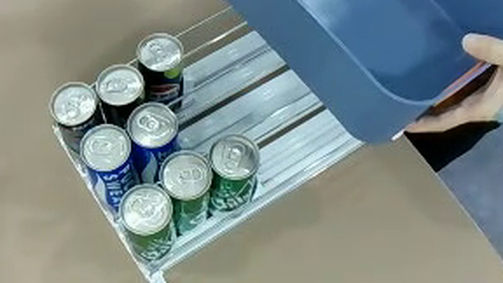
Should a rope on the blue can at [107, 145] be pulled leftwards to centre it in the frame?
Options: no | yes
no
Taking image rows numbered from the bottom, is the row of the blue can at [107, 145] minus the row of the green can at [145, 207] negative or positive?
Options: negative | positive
positive
